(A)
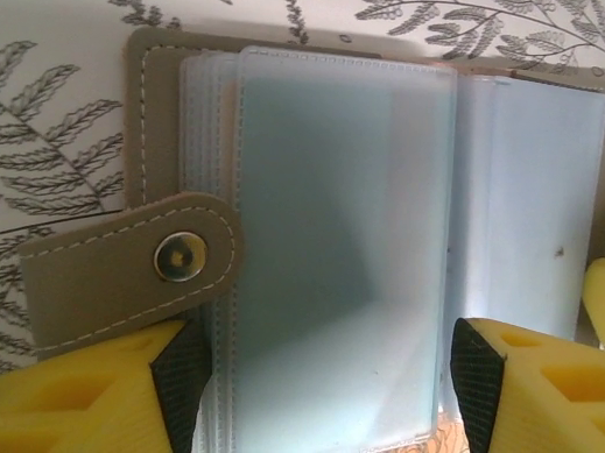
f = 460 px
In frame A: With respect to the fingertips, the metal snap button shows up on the left side of the frame.
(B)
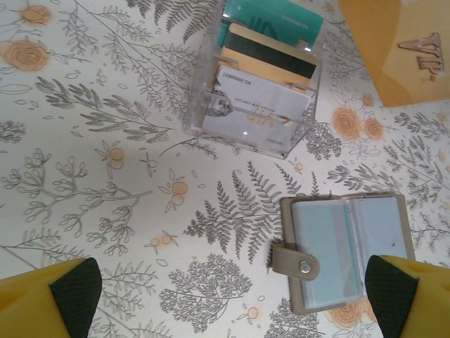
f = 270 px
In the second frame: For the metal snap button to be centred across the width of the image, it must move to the left.
